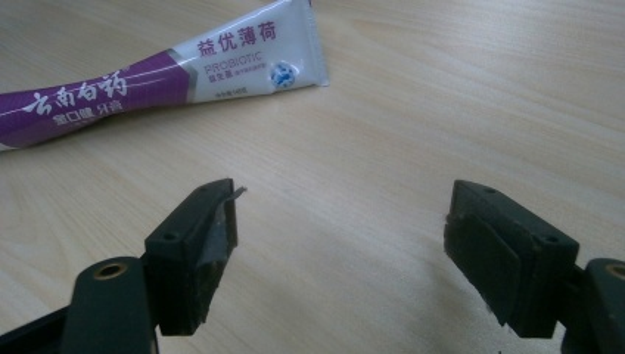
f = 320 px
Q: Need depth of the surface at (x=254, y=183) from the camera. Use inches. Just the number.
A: 5.9
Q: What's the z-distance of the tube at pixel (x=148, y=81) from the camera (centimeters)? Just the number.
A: 15.5
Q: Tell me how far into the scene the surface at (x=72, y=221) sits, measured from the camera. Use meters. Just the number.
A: 0.155
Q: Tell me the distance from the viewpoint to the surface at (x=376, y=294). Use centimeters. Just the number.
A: 11.7
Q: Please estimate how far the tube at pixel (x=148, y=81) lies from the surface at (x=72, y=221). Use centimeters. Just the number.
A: 7.7
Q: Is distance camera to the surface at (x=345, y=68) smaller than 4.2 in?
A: no
